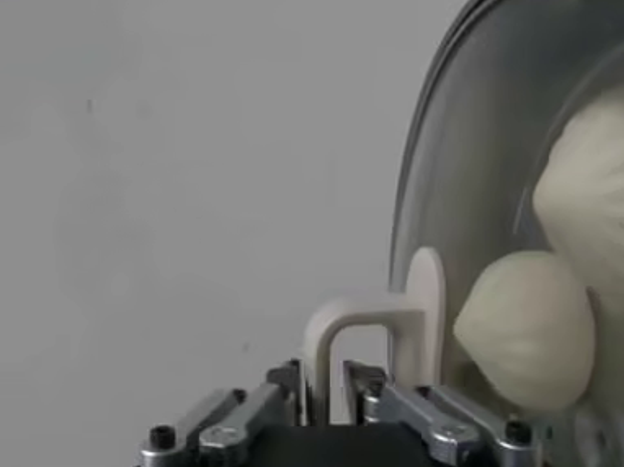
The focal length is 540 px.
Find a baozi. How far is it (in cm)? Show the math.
Position in the image: (521, 327)
Endpoints: (482, 273), (585, 389)
Span in the image = √((585 - 482)² + (389 - 273)²) = 155 px
Actual span ≈ 6.7 cm
Depth = focal length · actual span / span in the image = 540 · 6.7 / 155 = 23.3 cm
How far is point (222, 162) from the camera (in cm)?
48.5
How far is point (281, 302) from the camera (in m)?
0.504
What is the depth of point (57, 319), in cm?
49.9
